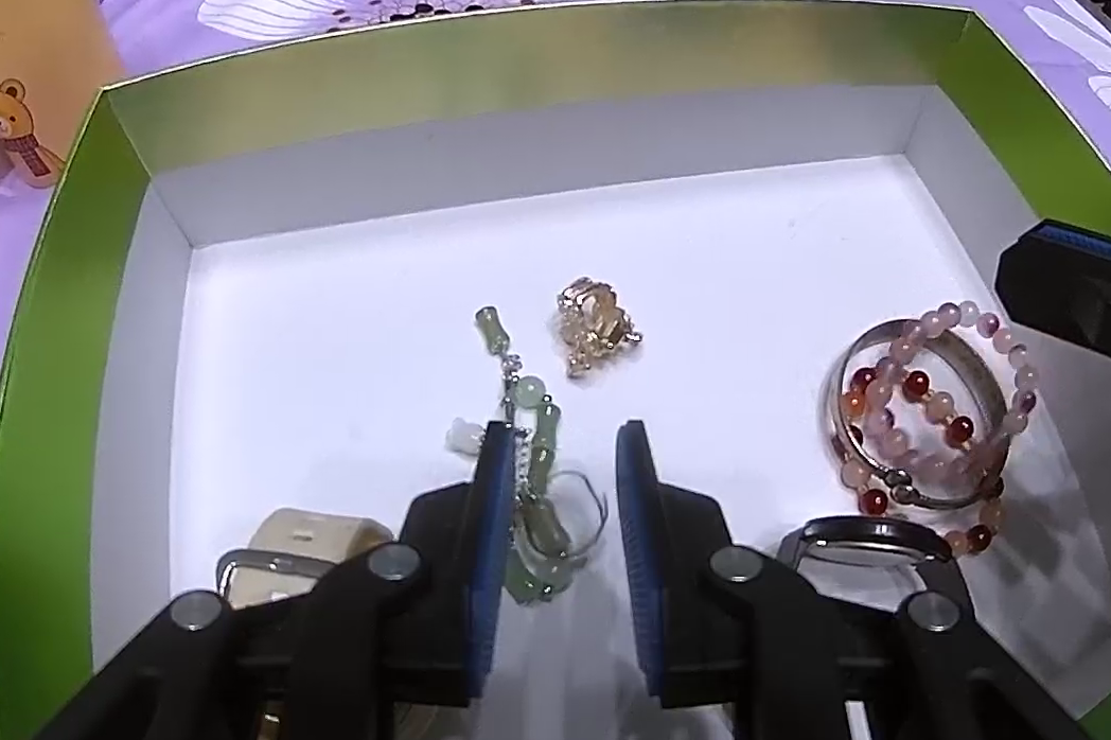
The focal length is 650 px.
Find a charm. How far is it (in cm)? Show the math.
Position in the image: (594, 326)
Endpoints: (568, 287), (607, 360)
Size in pixels = sqrt((607 - 568)**2 + (360 - 287)**2) = 83 px
True size ~ 2.3 cm
Distance = focal length * true size / size in pixels = 650 * 2.3 / 83 = 18.0 cm
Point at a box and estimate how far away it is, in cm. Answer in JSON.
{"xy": [246, 331], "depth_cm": 18.0}
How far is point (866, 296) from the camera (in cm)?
19.7
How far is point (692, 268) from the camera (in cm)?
20.0
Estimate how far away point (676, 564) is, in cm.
8.1
